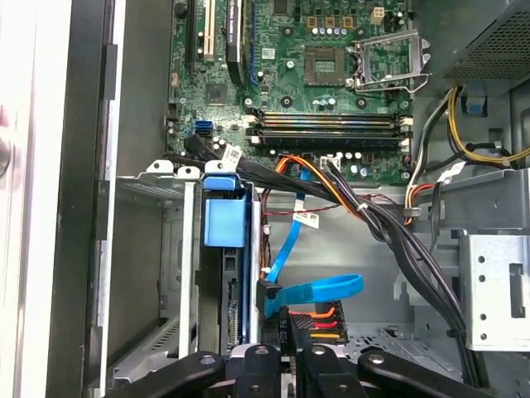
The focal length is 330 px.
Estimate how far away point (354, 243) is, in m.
0.34
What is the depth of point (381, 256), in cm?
33.6
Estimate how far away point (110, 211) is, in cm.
17.4
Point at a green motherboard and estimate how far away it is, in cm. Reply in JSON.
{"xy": [296, 66], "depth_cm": 33.4}
